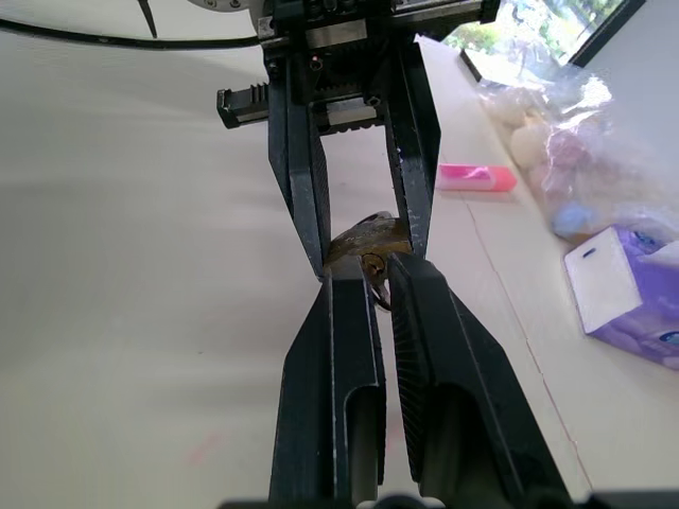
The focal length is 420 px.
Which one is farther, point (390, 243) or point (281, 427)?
point (390, 243)

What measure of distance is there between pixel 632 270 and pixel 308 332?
14.28 inches

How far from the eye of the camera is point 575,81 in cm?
52.4

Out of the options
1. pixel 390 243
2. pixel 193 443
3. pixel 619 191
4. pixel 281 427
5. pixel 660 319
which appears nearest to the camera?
pixel 281 427

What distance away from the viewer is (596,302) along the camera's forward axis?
0.36m

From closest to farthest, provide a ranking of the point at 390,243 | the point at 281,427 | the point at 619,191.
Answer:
the point at 281,427, the point at 390,243, the point at 619,191

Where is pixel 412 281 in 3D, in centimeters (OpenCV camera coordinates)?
(1.4, 0.5, 7.8)

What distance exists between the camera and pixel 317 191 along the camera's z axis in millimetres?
128

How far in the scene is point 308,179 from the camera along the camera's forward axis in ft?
0.40

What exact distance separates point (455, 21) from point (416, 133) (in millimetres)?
34

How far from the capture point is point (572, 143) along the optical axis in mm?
455

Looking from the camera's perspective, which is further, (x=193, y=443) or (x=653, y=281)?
(x=653, y=281)

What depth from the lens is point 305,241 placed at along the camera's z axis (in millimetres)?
121

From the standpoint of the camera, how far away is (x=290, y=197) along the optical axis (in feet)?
0.41

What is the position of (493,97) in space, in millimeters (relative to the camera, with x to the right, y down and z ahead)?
(209, -206, 547)

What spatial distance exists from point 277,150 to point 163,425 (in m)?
0.14

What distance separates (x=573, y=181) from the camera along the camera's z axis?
1.453 ft

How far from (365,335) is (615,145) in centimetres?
55.7

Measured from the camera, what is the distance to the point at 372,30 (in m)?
0.13

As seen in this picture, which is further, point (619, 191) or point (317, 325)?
point (619, 191)

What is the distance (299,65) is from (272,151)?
0.03m

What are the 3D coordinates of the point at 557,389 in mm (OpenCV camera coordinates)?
(170, 104, 317)

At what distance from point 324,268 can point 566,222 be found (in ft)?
1.32
